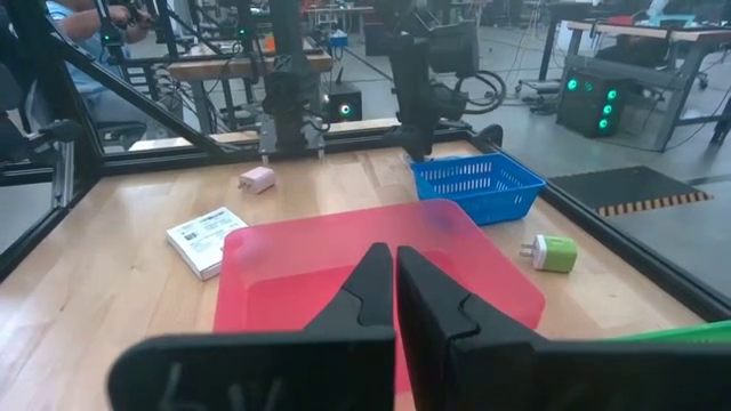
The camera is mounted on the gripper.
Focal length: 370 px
fingertips to the green tray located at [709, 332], forward component along the gripper's pointing direction only (m)? Reply in plain English. It's 0.134m.
How far must I translate sideways so my jaws align with the green tray (m)? Reply in plain English. 0.252m to the right, approximately.
Vertical offset of the green tray w.r.t. gripper axis, tool frame. Measure in m. Reply in plain English. You need 0.136m down.
